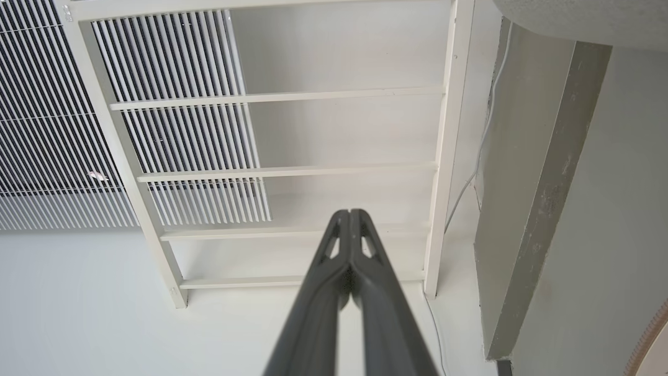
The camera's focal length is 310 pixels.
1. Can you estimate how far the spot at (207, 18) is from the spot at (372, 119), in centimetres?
Close to 53 cm.
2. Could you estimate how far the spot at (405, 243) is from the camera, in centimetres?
Somewhere near 103 cm.
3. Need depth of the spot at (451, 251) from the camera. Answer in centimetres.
Somewhere near 102 cm.
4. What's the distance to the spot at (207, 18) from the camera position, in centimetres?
I'd estimate 72 cm.
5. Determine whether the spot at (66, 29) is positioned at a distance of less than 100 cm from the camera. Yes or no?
yes
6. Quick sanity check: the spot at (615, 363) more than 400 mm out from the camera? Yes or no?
yes
